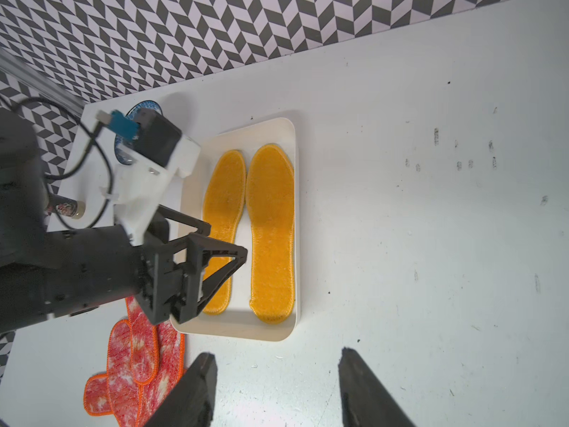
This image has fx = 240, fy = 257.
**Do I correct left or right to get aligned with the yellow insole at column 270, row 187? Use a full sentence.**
To grasp the yellow insole at column 270, row 187, the jaws have to slide right.

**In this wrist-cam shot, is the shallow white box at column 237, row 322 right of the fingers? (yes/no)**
no

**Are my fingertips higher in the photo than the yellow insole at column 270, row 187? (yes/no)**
No.

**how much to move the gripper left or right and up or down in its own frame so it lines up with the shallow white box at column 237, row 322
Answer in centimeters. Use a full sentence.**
The in-plane displacement from the gripper axis to the shallow white box at column 237, row 322 amounts to 3.0 centimeters to the left and 16.7 centimeters down.

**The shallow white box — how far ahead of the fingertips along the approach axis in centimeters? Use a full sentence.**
In the gripper's forward direction, the gap from the tips to the shallow white box measures 16.7 centimeters.

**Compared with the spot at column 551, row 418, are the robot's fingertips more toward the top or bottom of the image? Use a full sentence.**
The robot's fingertips are nearer the top of the image than the spot at column 551, row 418.

